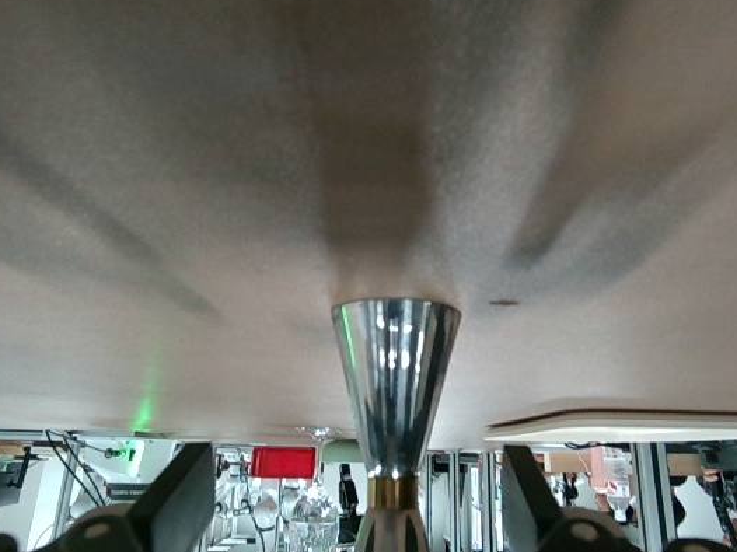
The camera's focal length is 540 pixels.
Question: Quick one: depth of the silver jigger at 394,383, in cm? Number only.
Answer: 15.1

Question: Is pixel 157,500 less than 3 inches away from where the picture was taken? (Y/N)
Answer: N

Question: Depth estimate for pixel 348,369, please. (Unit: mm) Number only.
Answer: 161

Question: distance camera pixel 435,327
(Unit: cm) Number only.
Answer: 15.5

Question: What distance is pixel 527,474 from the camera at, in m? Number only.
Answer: 0.132

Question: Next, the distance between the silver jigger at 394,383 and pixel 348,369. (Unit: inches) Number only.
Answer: 0.7

